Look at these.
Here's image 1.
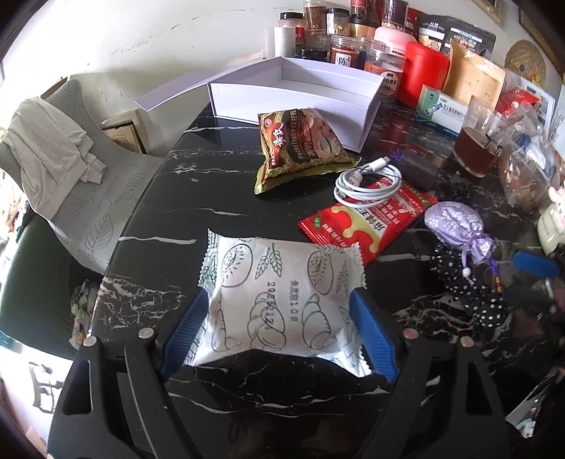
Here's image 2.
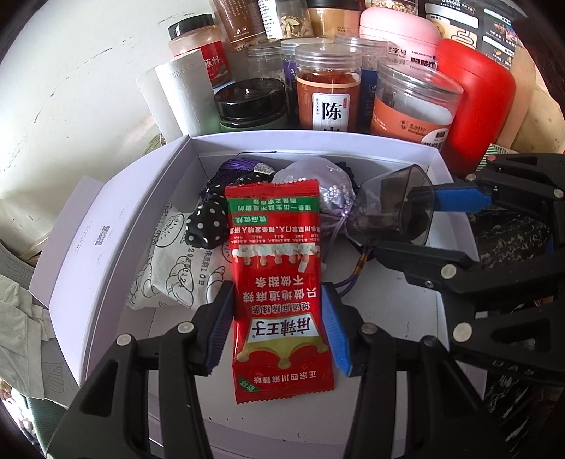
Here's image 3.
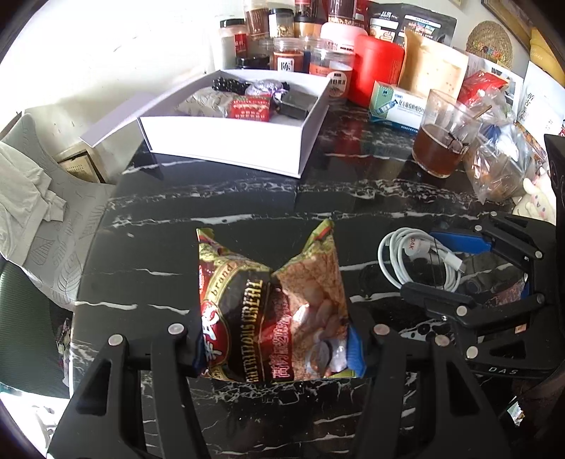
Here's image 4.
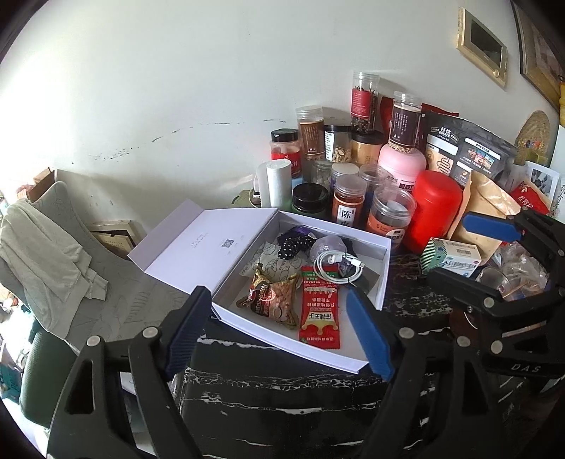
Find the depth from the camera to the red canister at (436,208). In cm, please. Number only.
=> 31.9
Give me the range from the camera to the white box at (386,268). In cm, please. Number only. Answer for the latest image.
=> 31.7
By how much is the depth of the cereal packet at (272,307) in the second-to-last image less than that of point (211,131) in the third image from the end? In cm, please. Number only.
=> 13.2
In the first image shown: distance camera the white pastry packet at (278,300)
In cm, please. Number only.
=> 10.3
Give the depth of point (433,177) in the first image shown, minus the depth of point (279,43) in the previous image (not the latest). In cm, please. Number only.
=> -13.5
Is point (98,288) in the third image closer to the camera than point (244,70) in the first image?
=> yes
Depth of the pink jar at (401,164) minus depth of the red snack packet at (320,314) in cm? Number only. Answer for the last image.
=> 7.2
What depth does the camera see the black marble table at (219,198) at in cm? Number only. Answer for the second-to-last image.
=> 21.6
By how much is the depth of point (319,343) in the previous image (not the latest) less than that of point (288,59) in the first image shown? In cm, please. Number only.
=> 28.8
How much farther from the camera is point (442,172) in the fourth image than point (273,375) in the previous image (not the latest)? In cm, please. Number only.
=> 29.1
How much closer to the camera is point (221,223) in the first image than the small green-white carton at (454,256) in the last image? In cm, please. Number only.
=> 11.4
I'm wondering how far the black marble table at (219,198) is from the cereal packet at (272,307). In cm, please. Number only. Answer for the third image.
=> 16.2
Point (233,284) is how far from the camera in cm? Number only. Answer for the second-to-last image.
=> 7.8
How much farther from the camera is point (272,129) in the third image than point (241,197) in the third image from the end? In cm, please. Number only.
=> 8.0
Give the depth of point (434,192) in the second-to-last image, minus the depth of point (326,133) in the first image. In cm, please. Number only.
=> 3.4
